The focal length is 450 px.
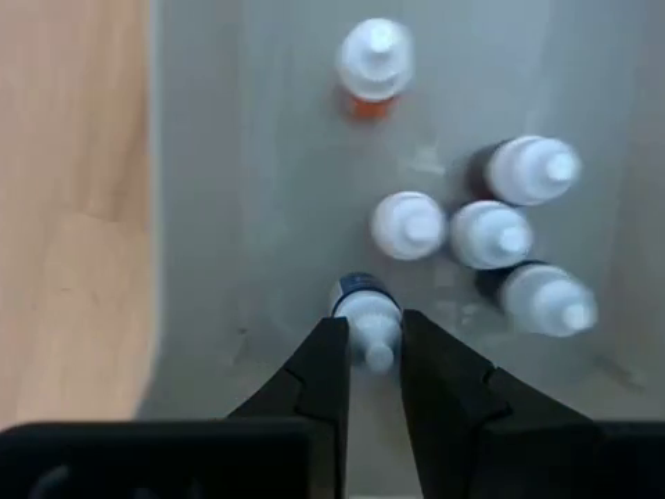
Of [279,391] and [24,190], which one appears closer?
[279,391]

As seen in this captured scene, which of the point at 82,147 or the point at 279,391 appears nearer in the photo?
the point at 279,391

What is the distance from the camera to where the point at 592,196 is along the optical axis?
0.465 feet

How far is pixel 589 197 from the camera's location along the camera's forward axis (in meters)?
0.142

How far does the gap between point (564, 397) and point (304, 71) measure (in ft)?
0.439

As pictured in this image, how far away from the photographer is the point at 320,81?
0.468 ft

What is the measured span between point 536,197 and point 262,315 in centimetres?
9.0

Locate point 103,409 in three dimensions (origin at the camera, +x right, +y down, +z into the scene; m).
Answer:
(-0.081, 0.057, 0.157)

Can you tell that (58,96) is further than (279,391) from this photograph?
Yes

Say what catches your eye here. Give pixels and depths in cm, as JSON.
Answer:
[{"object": "small food coloring bottle", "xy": [367, 312], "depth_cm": 9.9}]

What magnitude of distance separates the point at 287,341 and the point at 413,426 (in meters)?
0.068

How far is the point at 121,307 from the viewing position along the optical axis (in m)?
0.152

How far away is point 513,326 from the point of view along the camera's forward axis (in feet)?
0.464

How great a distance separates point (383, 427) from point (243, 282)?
0.063m

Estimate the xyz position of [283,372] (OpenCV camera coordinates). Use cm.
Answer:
(-0.8, 2.0, 7.2)

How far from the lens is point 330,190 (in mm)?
146

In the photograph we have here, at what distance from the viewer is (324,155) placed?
0.477ft

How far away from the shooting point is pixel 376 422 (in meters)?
0.135
